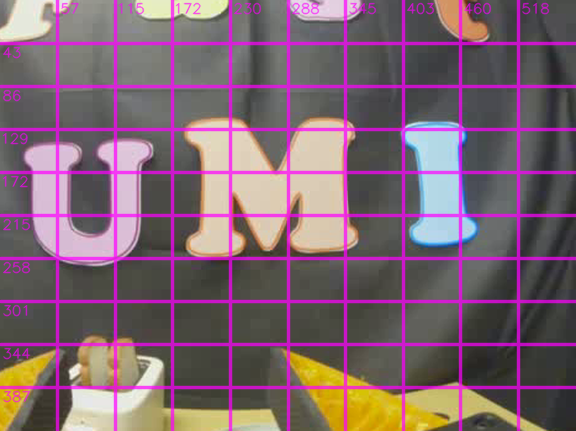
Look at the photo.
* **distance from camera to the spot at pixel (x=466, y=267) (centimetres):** 85
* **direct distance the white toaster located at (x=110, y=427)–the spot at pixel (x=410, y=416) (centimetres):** 43
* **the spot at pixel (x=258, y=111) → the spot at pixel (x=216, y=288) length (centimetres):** 43
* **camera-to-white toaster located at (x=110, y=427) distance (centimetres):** 38
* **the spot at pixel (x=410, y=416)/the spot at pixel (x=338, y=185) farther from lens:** spot at pixel (x=338, y=185)
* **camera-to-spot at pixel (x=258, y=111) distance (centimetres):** 84
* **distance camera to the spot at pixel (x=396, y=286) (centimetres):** 83
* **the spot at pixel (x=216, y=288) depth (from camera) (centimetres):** 79
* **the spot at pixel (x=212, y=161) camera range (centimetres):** 81
